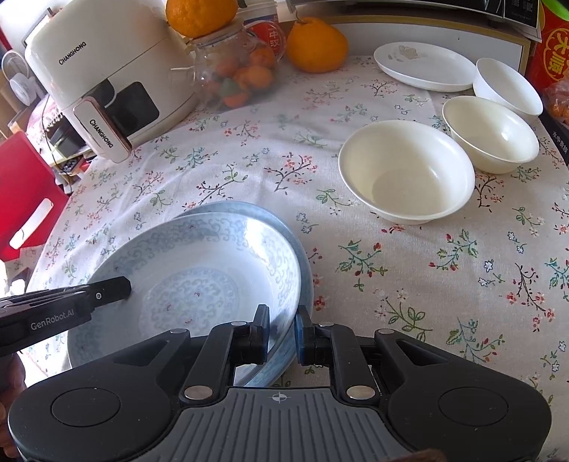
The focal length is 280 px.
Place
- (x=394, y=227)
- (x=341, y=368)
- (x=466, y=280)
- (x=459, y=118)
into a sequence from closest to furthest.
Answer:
(x=341, y=368) < (x=466, y=280) < (x=394, y=227) < (x=459, y=118)

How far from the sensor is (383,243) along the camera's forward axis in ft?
0.70

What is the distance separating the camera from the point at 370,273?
8.08 inches

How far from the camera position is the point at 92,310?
14.2 centimetres

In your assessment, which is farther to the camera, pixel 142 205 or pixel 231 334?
pixel 142 205

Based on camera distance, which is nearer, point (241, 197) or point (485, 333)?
point (485, 333)

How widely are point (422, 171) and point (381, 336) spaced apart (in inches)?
8.27

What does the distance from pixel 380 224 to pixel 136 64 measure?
1.245 ft

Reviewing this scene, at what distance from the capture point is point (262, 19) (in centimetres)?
36.2

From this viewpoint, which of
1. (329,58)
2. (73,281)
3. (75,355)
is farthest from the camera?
(329,58)

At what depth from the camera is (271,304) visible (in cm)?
15.9

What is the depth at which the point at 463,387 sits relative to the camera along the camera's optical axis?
0.05m

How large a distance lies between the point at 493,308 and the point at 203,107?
474 mm

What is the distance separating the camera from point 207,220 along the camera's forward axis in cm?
19.8

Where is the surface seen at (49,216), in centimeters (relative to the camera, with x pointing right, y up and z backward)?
(-53.8, 4.3, -46.7)

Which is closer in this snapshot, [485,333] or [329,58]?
[485,333]

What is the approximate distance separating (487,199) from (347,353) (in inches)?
9.29

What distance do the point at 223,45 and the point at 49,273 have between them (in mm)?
419

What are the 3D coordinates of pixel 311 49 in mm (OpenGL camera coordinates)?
(41, 277, -356)

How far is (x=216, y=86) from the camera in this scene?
1.163 ft

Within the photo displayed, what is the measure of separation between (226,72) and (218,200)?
0.21 m

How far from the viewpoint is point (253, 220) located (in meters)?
0.18

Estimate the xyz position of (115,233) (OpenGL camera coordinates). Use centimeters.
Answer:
(-21.0, -0.1, -29.9)
